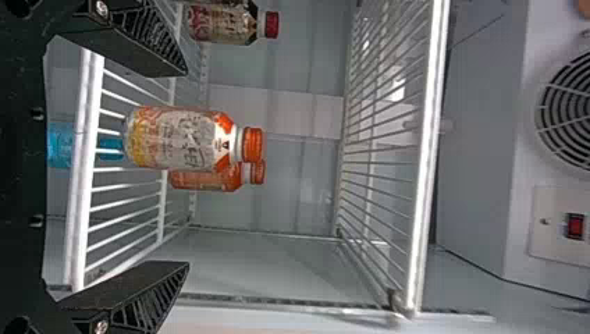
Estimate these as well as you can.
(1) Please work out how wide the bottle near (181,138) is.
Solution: I'd say 2.5 in.
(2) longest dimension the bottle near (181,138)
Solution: I'd say 5.3 in.
